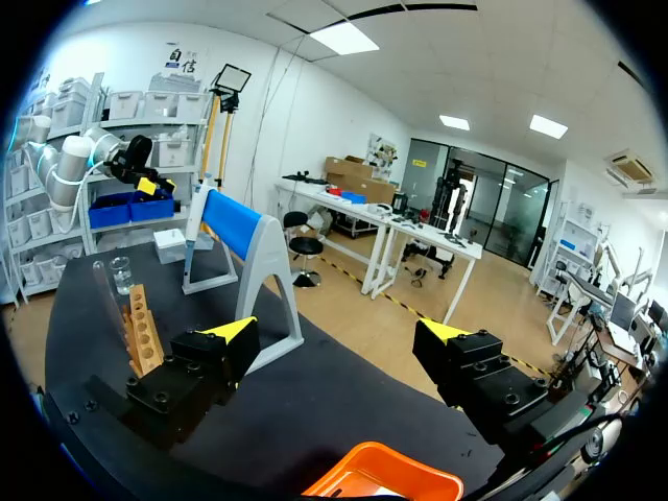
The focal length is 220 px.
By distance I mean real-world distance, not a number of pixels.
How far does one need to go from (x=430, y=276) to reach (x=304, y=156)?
2.46 metres

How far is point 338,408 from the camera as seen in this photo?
285 millimetres

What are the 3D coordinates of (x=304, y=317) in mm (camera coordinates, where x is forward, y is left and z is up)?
(491, 80, -174)

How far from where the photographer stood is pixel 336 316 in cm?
170.7

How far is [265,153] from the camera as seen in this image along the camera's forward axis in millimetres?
2577

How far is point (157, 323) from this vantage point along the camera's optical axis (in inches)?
13.19

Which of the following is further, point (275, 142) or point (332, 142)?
point (332, 142)

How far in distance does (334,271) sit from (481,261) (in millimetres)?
3115

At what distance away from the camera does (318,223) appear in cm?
298.6

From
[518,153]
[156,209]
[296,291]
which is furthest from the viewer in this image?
[518,153]

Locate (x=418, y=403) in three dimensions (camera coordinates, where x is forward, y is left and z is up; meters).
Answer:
(0.301, -0.144, -0.289)

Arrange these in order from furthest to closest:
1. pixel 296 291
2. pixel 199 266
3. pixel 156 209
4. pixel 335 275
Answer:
pixel 335 275, pixel 296 291, pixel 156 209, pixel 199 266

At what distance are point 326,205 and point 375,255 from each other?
0.68 meters

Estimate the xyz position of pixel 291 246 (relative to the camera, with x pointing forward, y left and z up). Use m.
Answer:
(1.913, 0.411, -0.030)

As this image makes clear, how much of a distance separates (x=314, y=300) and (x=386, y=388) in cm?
159.1

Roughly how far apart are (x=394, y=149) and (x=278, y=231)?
5.30 metres

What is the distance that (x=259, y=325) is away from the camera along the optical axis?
0.44 meters

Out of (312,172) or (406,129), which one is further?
(406,129)

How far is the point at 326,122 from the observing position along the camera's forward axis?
3.13m

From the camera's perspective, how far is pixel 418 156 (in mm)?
5420

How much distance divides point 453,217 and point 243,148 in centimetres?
286.0

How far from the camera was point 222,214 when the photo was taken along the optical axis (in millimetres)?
339

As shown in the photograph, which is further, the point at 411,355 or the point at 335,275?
the point at 335,275
